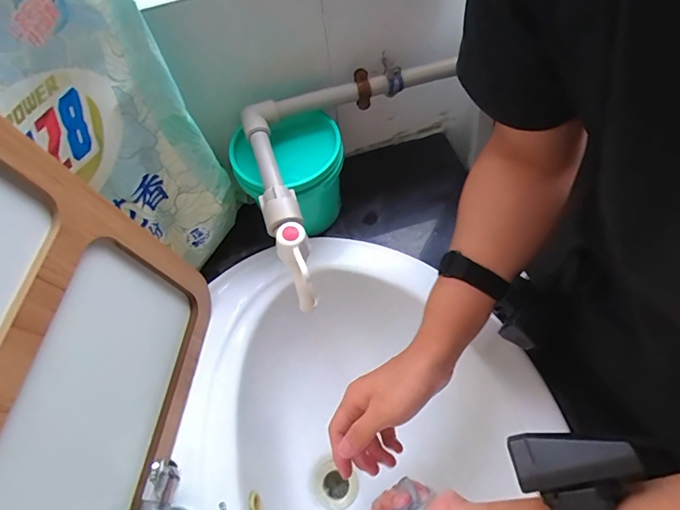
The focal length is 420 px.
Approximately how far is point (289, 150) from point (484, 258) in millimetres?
249

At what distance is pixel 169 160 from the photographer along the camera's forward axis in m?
0.438

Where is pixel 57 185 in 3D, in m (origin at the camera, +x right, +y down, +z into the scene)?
(-0.223, -0.055, 0.338)

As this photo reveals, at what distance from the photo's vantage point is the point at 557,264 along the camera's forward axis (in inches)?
16.08

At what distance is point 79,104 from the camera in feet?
1.274

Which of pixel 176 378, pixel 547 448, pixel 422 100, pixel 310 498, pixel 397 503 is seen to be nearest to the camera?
pixel 547 448

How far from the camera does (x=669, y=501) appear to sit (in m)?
0.235

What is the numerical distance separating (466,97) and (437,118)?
1.92 inches

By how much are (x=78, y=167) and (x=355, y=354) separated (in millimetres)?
404

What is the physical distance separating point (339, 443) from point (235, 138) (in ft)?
1.148

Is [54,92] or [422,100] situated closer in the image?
[54,92]

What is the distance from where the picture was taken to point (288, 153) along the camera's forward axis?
1.606 ft

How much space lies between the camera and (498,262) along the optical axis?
400 millimetres

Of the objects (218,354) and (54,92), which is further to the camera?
(218,354)

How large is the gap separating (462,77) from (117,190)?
0.352m

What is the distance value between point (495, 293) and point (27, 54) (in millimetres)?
462

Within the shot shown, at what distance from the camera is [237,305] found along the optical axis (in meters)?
0.521

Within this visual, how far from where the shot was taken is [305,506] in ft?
1.755

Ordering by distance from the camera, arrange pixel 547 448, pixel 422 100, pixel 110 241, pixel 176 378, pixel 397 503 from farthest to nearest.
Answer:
1. pixel 422 100
2. pixel 176 378
3. pixel 110 241
4. pixel 397 503
5. pixel 547 448

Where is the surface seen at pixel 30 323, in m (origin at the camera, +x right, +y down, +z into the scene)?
(-0.227, 0.050, 0.314)

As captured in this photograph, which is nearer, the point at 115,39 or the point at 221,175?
the point at 115,39

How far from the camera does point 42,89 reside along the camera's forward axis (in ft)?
1.263

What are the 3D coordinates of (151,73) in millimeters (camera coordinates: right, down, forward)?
(-168, -162, 380)
